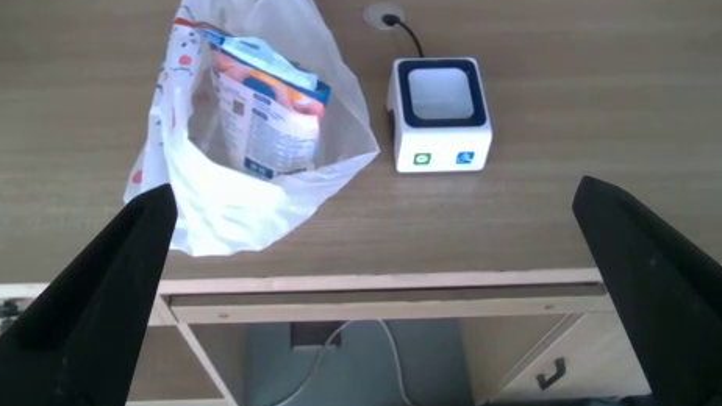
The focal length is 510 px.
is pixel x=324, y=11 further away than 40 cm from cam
yes
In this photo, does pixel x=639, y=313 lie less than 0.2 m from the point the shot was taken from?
yes
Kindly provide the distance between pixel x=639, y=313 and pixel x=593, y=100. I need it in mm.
I get 611 mm.
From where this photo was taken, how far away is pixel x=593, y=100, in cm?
Roughly 65.5 cm from the viewpoint.
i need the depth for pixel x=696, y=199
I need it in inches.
The camera is 22.7 in from pixel x=696, y=199.
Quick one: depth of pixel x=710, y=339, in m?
Approximately 0.087 m.
